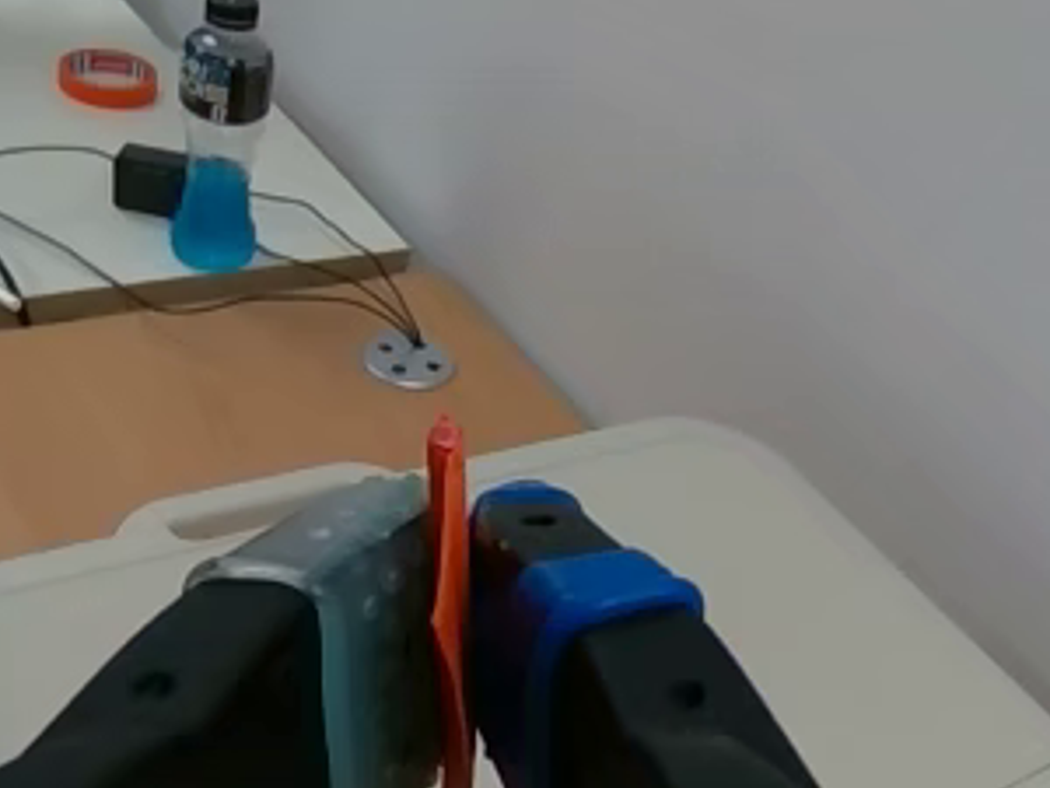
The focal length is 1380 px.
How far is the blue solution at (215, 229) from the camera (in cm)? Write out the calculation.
True size ~ 8.9 cm
Endpoints: (215, 159), (215, 271)
Size in the image = 271 - 159 = 112 px
Depth = focal length * true size / size in the image = 1380 * 8.9 / 112 = 109.7 cm
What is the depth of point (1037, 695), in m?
0.80
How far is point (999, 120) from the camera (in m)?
0.73
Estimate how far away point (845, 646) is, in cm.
64.3
